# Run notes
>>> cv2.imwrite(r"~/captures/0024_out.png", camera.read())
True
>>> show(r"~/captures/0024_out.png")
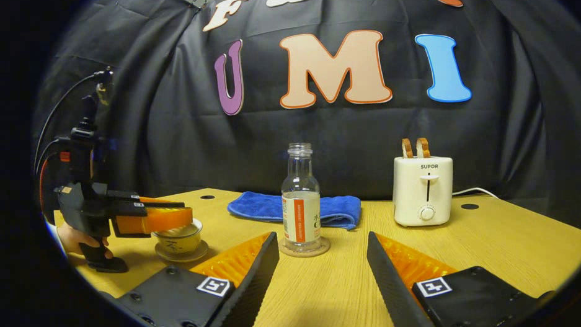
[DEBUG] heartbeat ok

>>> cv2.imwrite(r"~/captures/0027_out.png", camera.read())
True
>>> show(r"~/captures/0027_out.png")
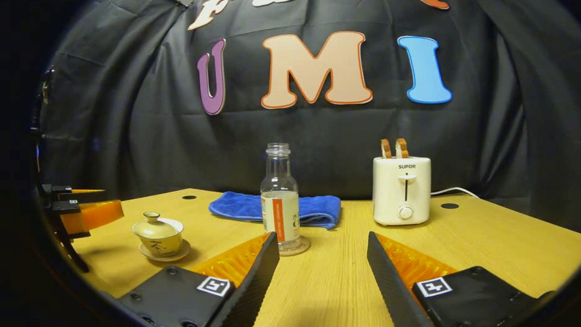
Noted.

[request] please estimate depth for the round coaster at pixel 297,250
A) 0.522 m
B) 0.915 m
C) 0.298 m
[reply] C) 0.298 m
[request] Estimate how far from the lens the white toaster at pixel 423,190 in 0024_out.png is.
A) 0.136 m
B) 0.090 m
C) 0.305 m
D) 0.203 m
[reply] C) 0.305 m
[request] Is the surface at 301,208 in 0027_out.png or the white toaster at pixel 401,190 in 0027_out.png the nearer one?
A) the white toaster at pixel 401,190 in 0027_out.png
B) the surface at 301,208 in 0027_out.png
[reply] A) the white toaster at pixel 401,190 in 0027_out.png
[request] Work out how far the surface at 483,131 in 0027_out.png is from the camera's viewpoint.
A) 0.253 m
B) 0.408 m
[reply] B) 0.408 m
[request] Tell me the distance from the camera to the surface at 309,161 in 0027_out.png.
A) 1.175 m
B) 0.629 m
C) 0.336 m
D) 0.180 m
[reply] B) 0.629 m
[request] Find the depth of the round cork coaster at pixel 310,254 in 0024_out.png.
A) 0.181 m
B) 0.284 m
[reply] B) 0.284 m
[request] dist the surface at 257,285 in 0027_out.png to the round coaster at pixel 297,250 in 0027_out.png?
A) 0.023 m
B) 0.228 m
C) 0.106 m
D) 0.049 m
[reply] B) 0.228 m
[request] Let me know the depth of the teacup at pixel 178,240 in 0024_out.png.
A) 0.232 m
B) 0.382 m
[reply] A) 0.232 m
